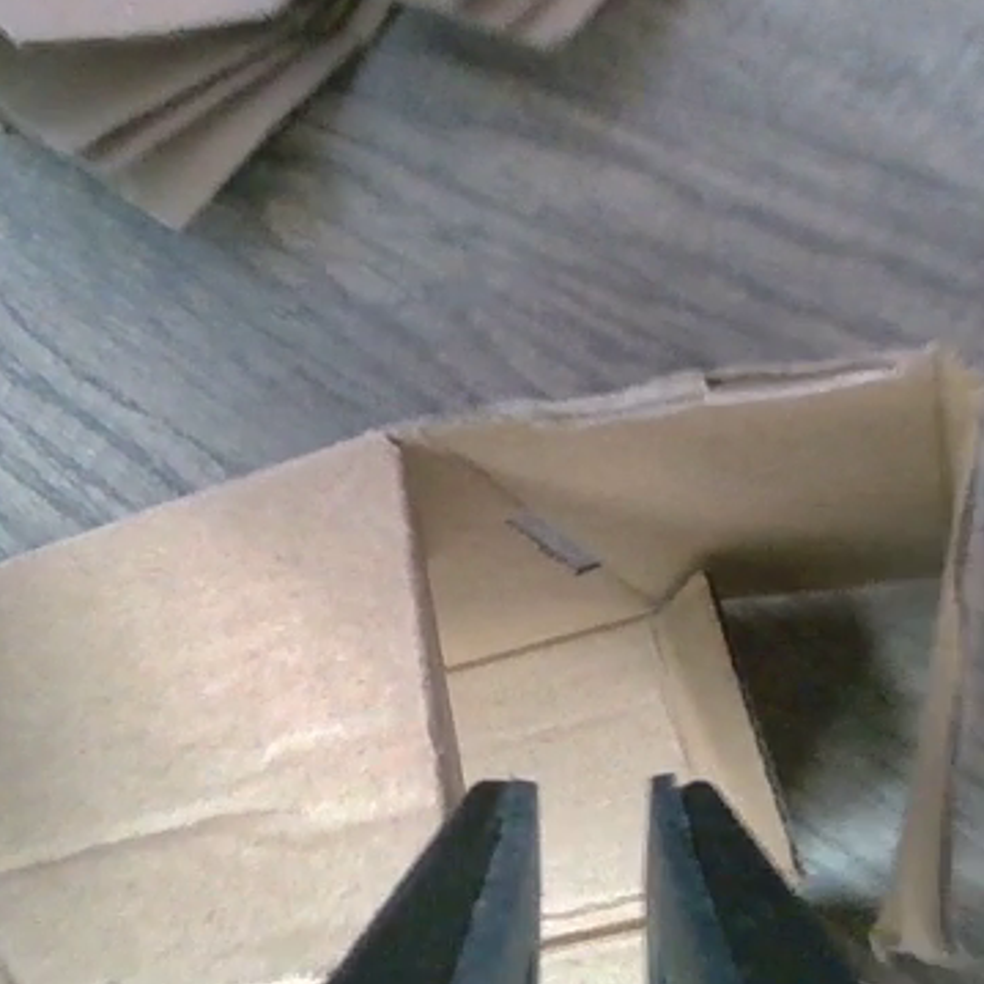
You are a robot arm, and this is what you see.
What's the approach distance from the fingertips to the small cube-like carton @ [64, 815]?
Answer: 1.3 cm
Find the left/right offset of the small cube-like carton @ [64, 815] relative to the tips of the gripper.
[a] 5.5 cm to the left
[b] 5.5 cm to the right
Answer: a
